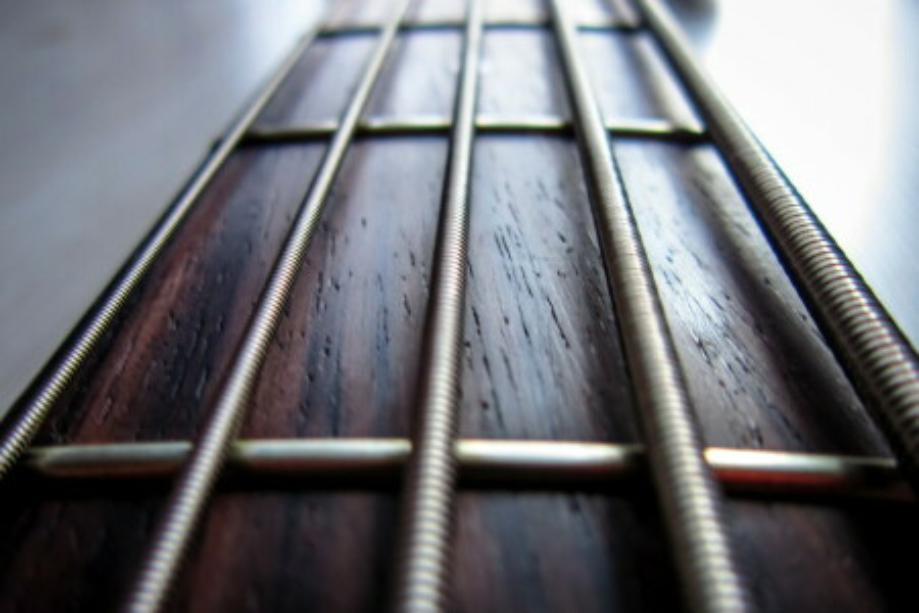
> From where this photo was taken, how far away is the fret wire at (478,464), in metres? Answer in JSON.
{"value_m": 0.065}
